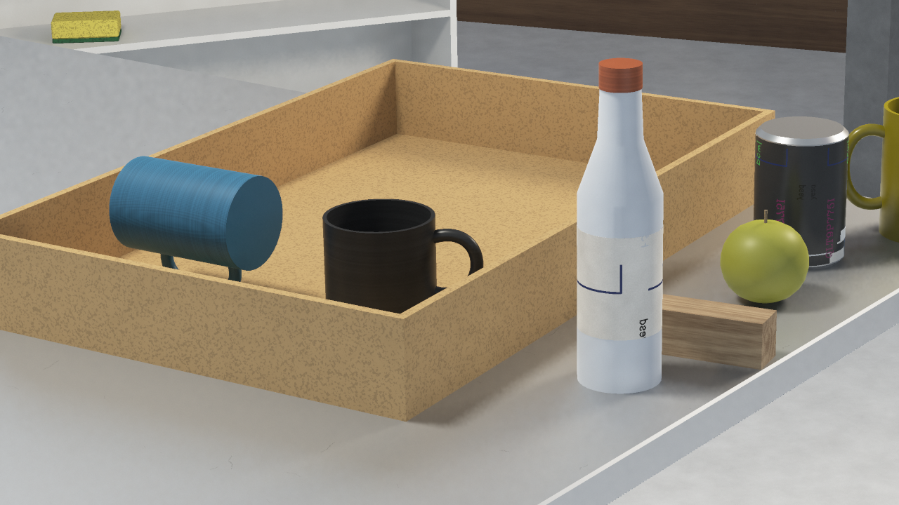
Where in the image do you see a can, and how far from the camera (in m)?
[804,182], 1.876 m

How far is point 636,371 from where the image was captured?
166.1 centimetres

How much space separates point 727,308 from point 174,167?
43.7 centimetres

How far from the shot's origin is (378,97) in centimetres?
225.8

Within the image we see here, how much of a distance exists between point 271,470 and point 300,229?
49.8 cm

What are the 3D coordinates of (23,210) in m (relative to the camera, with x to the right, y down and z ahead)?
(-0.332, -0.033, 1.848)

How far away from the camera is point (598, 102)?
2.165 m

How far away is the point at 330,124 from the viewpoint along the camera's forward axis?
2.195m

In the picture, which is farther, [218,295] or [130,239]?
[130,239]

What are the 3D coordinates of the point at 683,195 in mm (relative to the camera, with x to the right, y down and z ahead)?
(192, -47, 1947)

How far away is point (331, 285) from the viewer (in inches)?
70.27

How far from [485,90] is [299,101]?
18.8 cm

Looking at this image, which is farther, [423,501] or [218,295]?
[218,295]

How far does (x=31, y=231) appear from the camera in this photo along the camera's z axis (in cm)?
185.9

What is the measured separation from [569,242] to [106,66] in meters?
0.937

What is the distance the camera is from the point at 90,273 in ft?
5.715

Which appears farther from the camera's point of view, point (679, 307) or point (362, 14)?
point (362, 14)

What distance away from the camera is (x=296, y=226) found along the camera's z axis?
202.6cm
